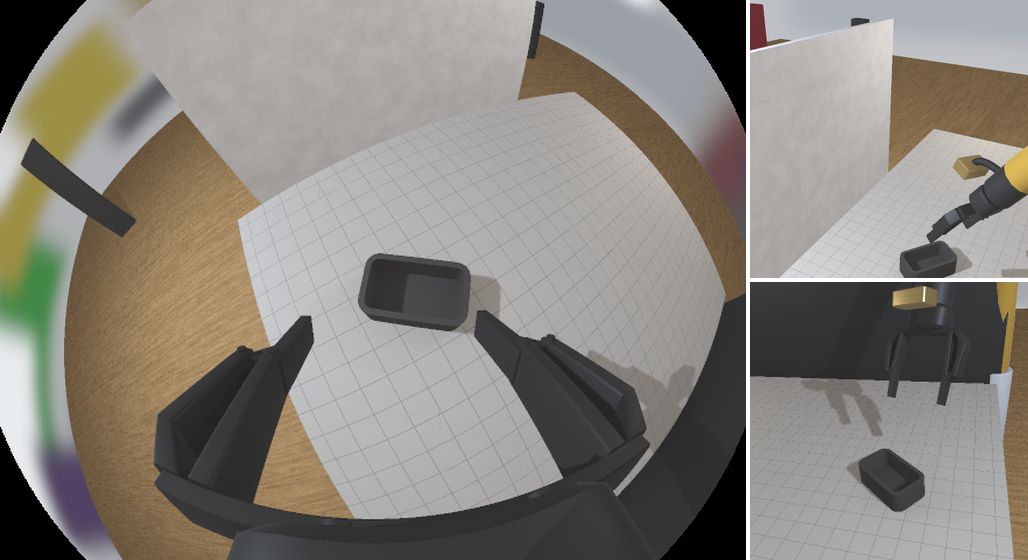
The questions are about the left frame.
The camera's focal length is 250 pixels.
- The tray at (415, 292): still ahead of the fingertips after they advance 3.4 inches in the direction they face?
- Yes.
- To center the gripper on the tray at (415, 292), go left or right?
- From what I can see, right.
